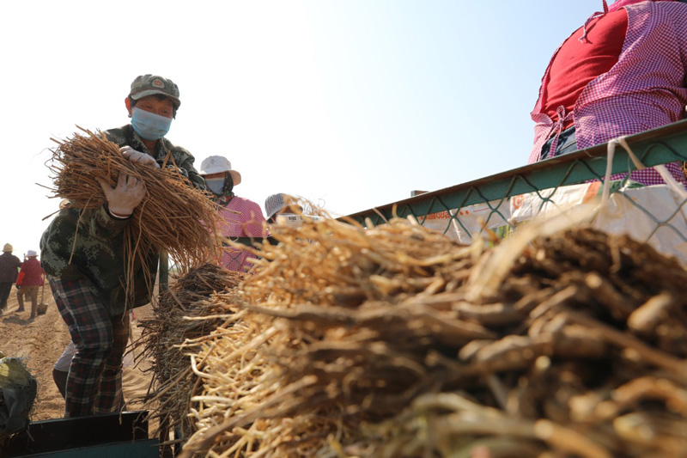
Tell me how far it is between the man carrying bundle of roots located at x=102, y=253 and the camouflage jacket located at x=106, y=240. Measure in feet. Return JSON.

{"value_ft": 0.2}

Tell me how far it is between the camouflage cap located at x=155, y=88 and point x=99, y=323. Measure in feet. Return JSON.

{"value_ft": 3.5}

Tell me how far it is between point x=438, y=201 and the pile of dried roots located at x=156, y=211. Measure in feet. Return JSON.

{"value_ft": 3.8}

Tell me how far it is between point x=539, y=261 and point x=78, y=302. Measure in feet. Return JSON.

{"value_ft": 6.2}

